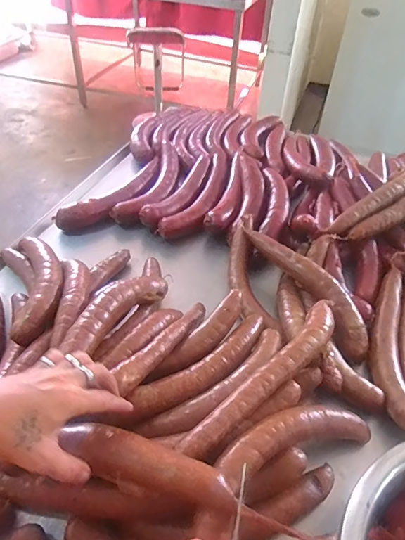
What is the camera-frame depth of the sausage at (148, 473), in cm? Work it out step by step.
Edge pixels: (59, 443), (233, 493)
Actual span across the view ≈ 17.3 cm
Span in the image = √((233 - 59)² + (493 - 443)²) = 181 px
Focal length ≈ 400 px
Depth = focal length × actual span / span in the image = 400 × 17.3 / 181 = 38.2 cm
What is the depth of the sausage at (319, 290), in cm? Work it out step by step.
Edge pixels: (246, 224), (360, 362)
Actual span across the view ≈ 28.1 cm
Span in the image = √((360 - 246)² + (362 - 224)²) = 179 px
Depth = focal length × actual span / span in the image = 400 × 28.1 / 179 = 62.8 cm
